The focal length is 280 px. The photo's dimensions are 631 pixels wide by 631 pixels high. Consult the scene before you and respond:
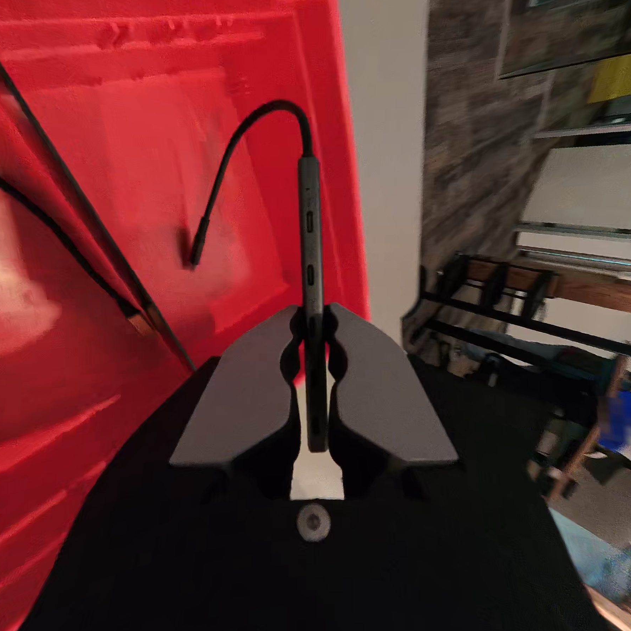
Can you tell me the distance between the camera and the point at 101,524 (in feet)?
0.172

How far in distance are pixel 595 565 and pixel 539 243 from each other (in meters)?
5.653

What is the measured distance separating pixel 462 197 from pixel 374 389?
2.550 m

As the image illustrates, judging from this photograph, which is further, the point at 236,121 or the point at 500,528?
the point at 236,121

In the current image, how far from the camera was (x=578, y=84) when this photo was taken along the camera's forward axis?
3.381 meters

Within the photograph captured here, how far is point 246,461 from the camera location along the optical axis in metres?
0.064

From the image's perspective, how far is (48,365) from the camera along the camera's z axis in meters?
0.190

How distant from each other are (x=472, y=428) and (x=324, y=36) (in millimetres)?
197

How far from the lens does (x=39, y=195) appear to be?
6.50 inches

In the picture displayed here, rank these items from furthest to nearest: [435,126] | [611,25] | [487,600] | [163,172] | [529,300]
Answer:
[611,25]
[529,300]
[435,126]
[163,172]
[487,600]

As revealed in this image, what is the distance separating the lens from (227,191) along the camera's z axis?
23.7 cm

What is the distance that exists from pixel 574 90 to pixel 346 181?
4.979 m

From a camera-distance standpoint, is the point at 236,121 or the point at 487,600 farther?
the point at 236,121

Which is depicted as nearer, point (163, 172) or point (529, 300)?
point (163, 172)

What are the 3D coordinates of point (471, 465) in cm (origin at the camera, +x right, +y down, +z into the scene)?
(3.5, 3.4, 6.2)

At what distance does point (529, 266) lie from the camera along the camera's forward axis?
2334 millimetres

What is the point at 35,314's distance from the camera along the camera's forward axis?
178 millimetres

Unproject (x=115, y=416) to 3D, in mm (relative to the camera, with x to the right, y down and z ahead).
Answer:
(-150, 77, 213)

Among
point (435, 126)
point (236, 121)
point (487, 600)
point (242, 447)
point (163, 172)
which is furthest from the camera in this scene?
point (435, 126)

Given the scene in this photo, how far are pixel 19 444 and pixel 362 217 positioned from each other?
1.251ft

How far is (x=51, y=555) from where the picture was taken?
153 millimetres

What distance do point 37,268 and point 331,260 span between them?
195mm

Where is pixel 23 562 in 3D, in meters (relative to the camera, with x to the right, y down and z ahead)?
(-0.156, 0.133, 0.150)
